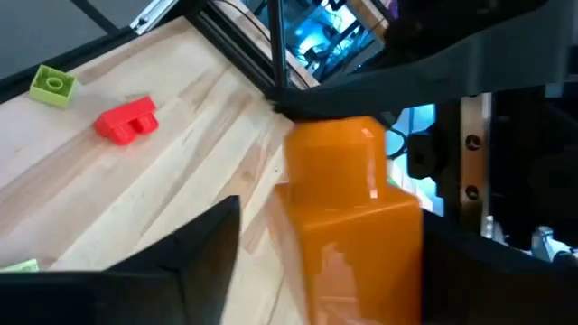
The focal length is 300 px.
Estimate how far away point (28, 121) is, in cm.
29.6
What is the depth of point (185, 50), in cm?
48.3
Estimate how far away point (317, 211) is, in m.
0.07
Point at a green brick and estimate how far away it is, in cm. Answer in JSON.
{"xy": [52, 82], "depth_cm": 31.1}
